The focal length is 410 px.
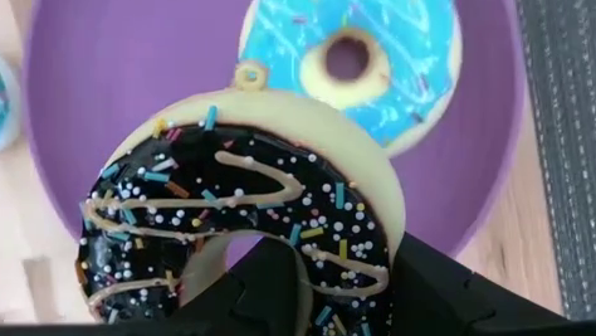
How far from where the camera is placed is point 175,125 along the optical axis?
7.9 centimetres

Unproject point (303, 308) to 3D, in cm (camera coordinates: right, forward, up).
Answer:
(0.1, 8.5, -2.9)

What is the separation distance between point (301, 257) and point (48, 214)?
0.551ft

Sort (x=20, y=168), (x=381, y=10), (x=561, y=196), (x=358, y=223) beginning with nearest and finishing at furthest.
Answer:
(x=358, y=223), (x=381, y=10), (x=561, y=196), (x=20, y=168)

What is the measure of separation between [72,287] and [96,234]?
5.60 inches

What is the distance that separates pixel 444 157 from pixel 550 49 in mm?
60

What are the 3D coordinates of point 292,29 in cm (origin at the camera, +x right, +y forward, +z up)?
(-0.2, 14.0, 4.7)

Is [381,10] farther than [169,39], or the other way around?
[169,39]

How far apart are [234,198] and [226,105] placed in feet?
0.06

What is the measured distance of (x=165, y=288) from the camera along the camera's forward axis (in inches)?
3.33

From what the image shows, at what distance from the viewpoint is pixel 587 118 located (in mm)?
162

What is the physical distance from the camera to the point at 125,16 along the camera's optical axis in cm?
17.1

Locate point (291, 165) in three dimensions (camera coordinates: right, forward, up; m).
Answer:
(-0.001, 0.076, 0.000)

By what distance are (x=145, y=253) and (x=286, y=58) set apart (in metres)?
0.08

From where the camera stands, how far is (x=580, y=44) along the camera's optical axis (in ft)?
0.52

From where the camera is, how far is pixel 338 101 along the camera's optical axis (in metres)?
0.14

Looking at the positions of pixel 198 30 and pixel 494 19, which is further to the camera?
pixel 198 30

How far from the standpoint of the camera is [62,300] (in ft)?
0.66

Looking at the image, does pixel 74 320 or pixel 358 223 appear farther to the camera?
pixel 74 320

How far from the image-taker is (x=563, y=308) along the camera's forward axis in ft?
0.56

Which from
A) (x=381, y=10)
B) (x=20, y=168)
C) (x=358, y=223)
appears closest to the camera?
(x=358, y=223)

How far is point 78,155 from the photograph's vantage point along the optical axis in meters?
0.17

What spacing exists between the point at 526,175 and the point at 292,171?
0.432ft
